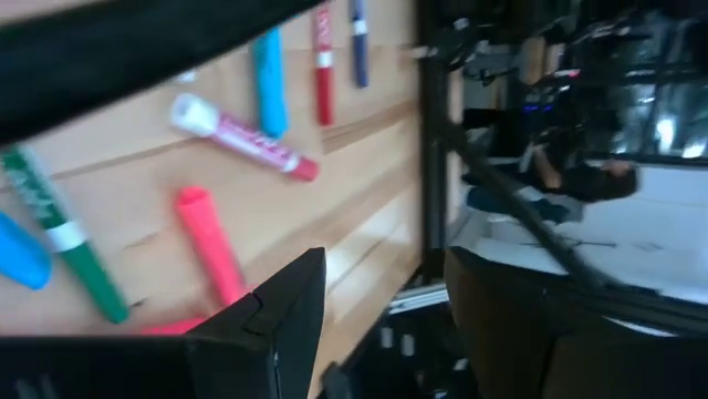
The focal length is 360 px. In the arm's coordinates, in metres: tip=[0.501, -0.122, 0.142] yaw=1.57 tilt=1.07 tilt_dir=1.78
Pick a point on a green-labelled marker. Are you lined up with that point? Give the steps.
Green-labelled marker: at (28, 178)
Where the gripper would land if it went straight down: (127, 218)
Error right in the picture ≈ -0.039 m
Error up in the picture ≈ 0.024 m
Picture right, in the arm's axes = (cos(yaw), sin(yaw)) = (cos(1.57), sin(1.57)) = (0.001, 1.000)
Picture up, in the arm's axes = (-sin(yaw), cos(yaw)) = (-1.000, 0.001)
Move = error right * picture right + error up * picture up = -0.039 * (0.001, 1.000) + 0.024 * (-1.000, 0.001) = (-0.024, -0.039) m
Target = tip + move = (0.501, -0.122) + (-0.024, -0.039) = (0.477, -0.161) m
Length of the move = sqrt((-0.024)^2 + (-0.039)^2) = 0.046 m
Lined up (within 0.02 m)? 0.046 >= 0.02, so no
